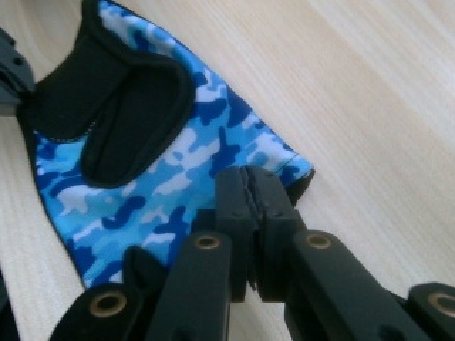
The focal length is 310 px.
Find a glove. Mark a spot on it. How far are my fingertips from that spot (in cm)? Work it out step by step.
Where the fingertips would meet: pixel (238, 188), depth ~ 11.2 cm
Glove: pixel (138, 124), depth ~ 11.8 cm
Forward = object depth - fingertip depth = 11.8 - 11.2 = 0.6 cm
Right of the fingertips ~ -3.8 cm
Down from the fingertips ~ -2.4 cm
Distance = sqrt(forward**2 + right**2 + down**2) = sqrt(0.6**2 + (-3.8)**2 + (-2.4)**2) = 4.5 cm
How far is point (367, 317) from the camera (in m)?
0.05
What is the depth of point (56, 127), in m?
0.12
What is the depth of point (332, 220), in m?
0.13
